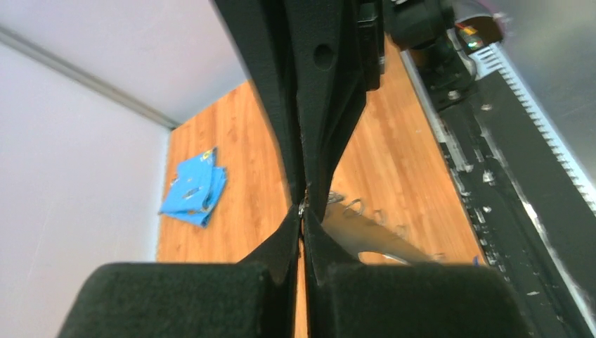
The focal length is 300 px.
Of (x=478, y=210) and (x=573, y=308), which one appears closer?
(x=573, y=308)

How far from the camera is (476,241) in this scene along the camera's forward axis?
388 mm

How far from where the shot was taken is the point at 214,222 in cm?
68.8

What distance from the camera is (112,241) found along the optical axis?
0.72m

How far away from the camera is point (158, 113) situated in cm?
95.4

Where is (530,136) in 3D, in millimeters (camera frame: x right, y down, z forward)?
(295, -46, 389)

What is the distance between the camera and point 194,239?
708mm

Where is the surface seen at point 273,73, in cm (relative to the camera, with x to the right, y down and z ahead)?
(-1.2, -4.0, 12.4)

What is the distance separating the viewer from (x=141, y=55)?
2.564ft

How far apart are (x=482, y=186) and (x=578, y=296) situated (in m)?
0.15

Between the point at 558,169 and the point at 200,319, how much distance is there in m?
0.46

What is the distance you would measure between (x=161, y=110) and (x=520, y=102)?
3.033ft

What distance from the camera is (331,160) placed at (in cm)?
16.2

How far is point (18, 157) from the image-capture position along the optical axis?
62.9 centimetres

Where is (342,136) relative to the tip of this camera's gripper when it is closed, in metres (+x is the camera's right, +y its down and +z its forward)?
(0.022, -0.038, 0.019)

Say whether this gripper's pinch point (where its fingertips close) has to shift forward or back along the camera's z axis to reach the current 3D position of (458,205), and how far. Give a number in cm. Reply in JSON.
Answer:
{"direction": "forward", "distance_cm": 26.2}

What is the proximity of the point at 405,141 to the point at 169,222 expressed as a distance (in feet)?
2.06

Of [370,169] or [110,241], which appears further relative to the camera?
[110,241]

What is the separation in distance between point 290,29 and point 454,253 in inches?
14.98

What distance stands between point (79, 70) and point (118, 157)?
24.4 centimetres

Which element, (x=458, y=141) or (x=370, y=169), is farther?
(x=370, y=169)

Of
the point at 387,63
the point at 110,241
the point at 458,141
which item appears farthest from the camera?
the point at 110,241

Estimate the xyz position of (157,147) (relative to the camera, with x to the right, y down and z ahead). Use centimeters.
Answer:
(-45.1, -7.6, 93.2)

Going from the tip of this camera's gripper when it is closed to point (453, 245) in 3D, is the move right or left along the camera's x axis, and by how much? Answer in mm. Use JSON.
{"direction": "right", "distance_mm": 199}

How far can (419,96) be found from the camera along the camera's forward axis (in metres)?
0.51

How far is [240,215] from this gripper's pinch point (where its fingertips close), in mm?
522

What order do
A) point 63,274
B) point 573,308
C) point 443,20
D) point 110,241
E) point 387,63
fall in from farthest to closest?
point 110,241
point 63,274
point 387,63
point 443,20
point 573,308
